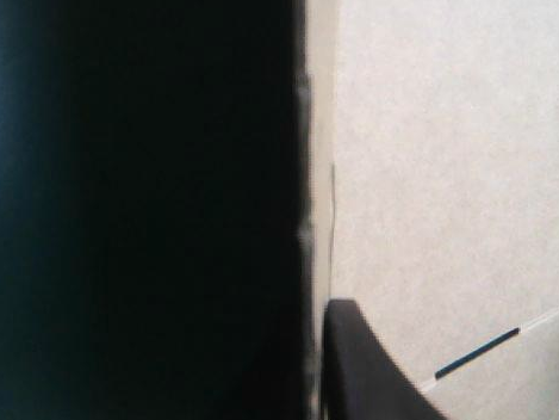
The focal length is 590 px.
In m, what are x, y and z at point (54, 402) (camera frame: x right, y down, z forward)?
(-0.051, 0.044, 0.141)

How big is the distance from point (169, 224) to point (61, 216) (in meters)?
0.024

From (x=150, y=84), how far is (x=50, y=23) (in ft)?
0.075

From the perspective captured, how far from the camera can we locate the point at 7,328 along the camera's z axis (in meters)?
0.130

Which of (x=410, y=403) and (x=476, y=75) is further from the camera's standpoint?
(x=476, y=75)

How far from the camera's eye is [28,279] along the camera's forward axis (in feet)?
0.423

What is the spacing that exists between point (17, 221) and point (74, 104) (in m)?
0.026

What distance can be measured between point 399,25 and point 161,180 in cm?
8.1

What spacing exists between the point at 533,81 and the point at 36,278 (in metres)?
0.174

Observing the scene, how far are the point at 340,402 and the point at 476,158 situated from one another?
139 mm

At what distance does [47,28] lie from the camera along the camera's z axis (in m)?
0.115

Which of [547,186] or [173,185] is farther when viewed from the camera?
[547,186]

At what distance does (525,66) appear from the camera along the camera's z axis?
0.203 m

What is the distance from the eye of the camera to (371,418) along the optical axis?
0.076 m

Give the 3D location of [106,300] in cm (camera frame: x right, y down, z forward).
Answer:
(-4.0, 2.1, 14.0)

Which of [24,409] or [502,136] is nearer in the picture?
[24,409]

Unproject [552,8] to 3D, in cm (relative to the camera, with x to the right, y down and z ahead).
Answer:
(9.6, -7.1, 20.1)

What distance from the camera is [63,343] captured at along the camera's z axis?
0.138 metres

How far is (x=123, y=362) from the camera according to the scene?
147 millimetres

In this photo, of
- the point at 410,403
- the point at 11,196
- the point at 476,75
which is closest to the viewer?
the point at 410,403

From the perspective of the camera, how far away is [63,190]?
0.127 m

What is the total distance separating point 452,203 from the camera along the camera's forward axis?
201 millimetres

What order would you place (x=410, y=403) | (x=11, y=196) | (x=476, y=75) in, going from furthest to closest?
(x=476, y=75)
(x=11, y=196)
(x=410, y=403)
